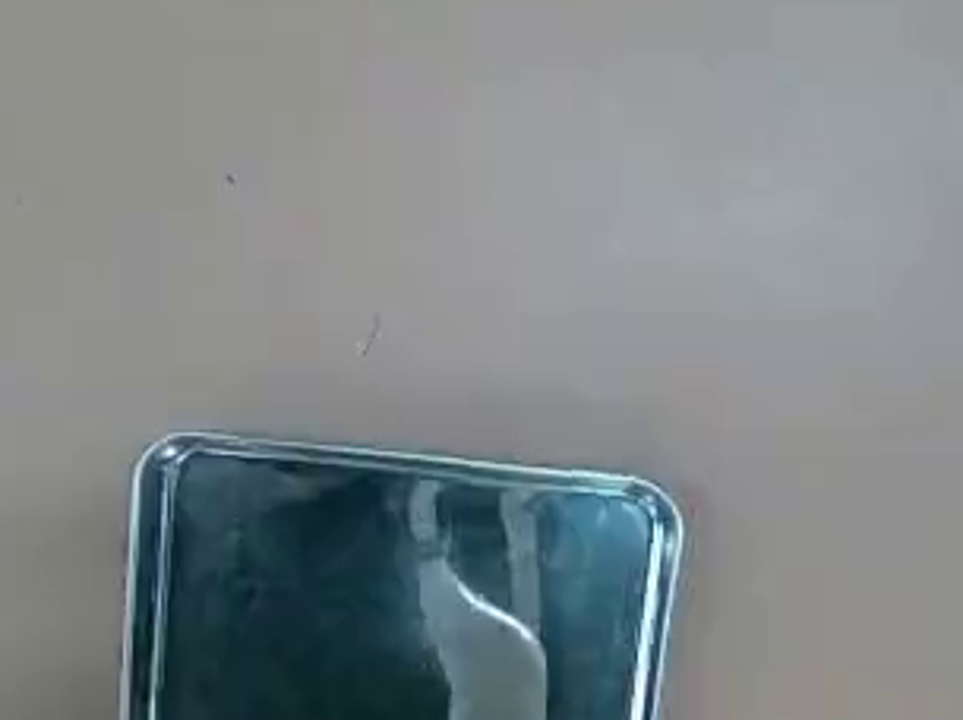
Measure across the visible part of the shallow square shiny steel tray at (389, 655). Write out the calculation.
Actual span ≈ 26.9 cm
Edge pixels: (128, 627), (662, 681)
Apparent span = √((662 - 128)² + (681 - 627)²) = 537 px
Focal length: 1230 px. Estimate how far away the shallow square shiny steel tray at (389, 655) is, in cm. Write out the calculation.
Distance from the camera = focal length × actual span / apparent span = 1230 × 26.9 / 537 = 61.6 cm
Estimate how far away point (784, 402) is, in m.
0.593
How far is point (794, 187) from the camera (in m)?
0.577
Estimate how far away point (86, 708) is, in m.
0.621
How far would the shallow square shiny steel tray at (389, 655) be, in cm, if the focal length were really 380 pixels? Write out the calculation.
Distance from the camera = focal length × actual span / apparent span = 380 × 26.9 / 537 = 19.0 cm
